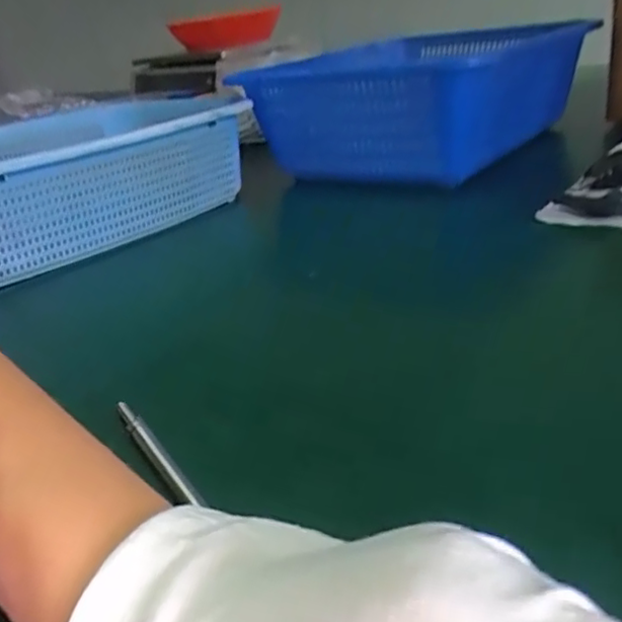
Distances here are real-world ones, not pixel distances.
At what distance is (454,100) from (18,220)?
34.9 cm

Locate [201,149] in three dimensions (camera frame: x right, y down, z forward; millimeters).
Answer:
(-95, -140, 560)

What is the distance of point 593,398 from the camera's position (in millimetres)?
571

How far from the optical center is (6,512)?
6.24 inches

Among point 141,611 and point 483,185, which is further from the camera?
point 483,185

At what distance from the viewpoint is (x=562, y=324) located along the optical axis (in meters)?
0.55

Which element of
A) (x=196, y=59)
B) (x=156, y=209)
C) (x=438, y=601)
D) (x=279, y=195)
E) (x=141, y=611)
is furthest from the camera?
(x=196, y=59)

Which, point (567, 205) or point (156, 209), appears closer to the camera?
point (567, 205)

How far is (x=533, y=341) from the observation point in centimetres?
57.9

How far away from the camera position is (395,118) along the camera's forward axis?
1.815 ft

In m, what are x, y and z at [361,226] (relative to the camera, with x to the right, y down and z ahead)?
(0.047, -0.080, 0.609)

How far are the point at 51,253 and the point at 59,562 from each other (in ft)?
1.24

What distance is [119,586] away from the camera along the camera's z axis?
136mm

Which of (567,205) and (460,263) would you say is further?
(460,263)

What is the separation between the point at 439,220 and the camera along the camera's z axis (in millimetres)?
577

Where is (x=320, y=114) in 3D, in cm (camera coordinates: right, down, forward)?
(0.9, -17.4, 57.4)

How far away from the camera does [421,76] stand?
483 millimetres

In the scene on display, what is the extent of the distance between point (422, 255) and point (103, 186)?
0.28 meters

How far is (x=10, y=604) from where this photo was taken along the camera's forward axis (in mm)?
147

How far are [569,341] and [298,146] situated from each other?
0.30 metres

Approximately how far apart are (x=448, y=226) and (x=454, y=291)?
0.198 ft

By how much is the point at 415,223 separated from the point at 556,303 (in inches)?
5.49

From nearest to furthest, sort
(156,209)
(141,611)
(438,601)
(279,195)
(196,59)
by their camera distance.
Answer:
(438,601) → (141,611) → (156,209) → (279,195) → (196,59)
